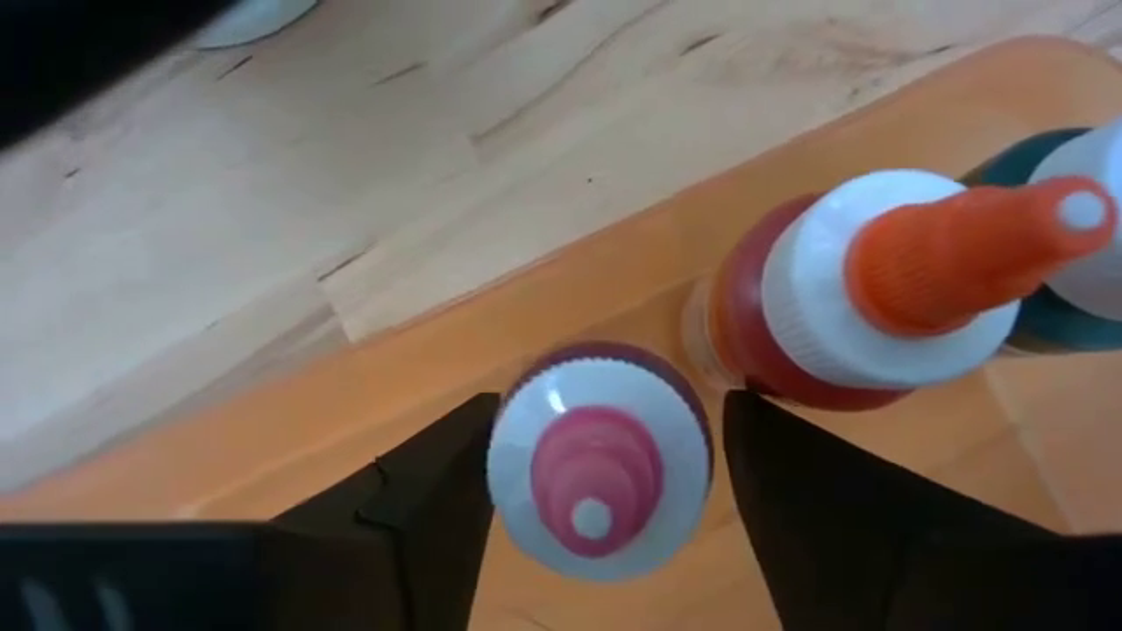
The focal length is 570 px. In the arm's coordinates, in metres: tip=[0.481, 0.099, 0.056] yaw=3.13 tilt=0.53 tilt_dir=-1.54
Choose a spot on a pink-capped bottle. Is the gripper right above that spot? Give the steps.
Pink-capped bottle: at (598, 465)
Where the gripper would land: (617, 419)
Offset right in the picture ~ -0.005 m
Offset up in the picture ~ -0.006 m
Picture right, in the arm's axes = (cos(yaw), sin(yaw)) = (cos(3.13), sin(3.13)) = (-1.000, 0.012)
Picture up, in the arm's axes = (-sin(yaw), cos(yaw)) = (-0.012, -1.000)
Move = offset right * picture right + offset up * picture up = -0.005 * (-1.000, 0.012) + (-0.006) * (-0.012, -1.000) = (0.005, 0.006) m
Target = tip + move = (0.481, 0.099) + (0.005, 0.006) = (0.486, 0.105) m
Distance to move = sqrt(0.005**2 + 0.006**2) = 0.008 m
Lined up (within 0.02 m)? 0.008 < 0.02, so yes
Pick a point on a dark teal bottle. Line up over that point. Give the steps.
Dark teal bottle: at (1049, 321)
Where the gripper would land: (617, 419)
Offset right in the picture ~ 0.061 m
Offset up in the picture ~ 0.014 m
Picture right, in the arm's axes = (cos(yaw), sin(yaw)) = (cos(3.13), sin(3.13)) = (-1.000, 0.012)
Picture up, in the arm's axes = (-sin(yaw), cos(yaw)) = (-0.012, -1.000)
Move = offset right * picture right + offset up * picture up = 0.061 * (-1.000, 0.012) + 0.014 * (-0.012, -1.000) = (-0.061, -0.013) m
Target = tip + move = (0.481, 0.099) + (-0.061, -0.013) = (0.420, 0.086) m
Distance to move = sqrt((-0.061)**2 + (-0.013)**2) = 0.062 m
Already lined up (within 0.02 m)? 0.062 >= 0.02, so no
